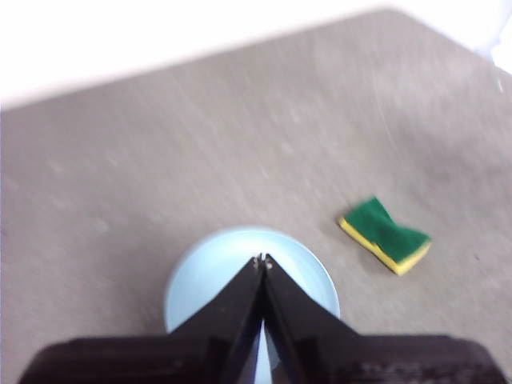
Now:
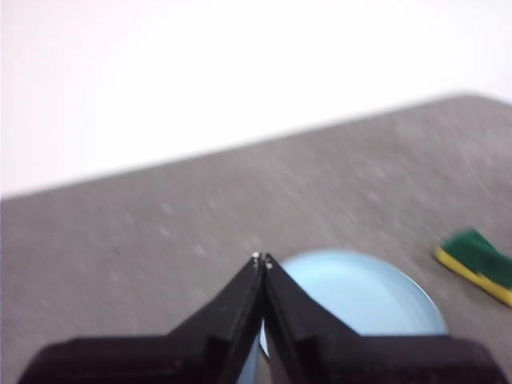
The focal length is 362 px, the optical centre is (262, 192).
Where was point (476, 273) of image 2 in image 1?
[370, 242]
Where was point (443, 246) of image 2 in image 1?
[345, 216]
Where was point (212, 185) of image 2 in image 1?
[110, 132]
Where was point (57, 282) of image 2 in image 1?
out of view
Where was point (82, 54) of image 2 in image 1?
out of view
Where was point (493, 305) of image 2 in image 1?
[381, 271]
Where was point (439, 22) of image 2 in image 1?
out of view
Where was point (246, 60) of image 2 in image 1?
out of view
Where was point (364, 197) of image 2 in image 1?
[278, 148]
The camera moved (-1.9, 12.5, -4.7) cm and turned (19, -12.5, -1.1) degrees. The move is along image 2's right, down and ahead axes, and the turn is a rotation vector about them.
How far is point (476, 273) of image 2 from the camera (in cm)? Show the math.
Same point in image 1: (370, 242)
Lens distortion: small
Corrected for the turn = (370, 242) rotated by (-19, 12.5, 1.1) degrees = (481, 392)
Parallax in y = 392 − 273 = 119 px
Pixels from centre = 392 − 192 = 200 px
Depth = (focal length × move down − pixels from centre × move ahead) / parallax = (362 × 12.5 − 200 × (-4.7)) / 119 = (4525 − (-940)) / 119 = 5465 / 119 = 45.9 cm
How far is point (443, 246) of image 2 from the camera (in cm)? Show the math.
Same point in image 1: (345, 216)
Lens distortion: small
Corrected for the turn = (345, 216) rotated by (-19, 12.5, 1.1) degrees = (445, 355)
Parallax in y = 355 − 246 = 109 px
Pixels from centre = 355 − 192 = 163 px
Depth = (focal length × move down − pixels from centre × move ahead) / parallax = (362 × 12.5 − 163 × (-4.7)) / 109 = (4525 − (-766.1)) / 109 = 5291.1 / 109 = 48.5 cm
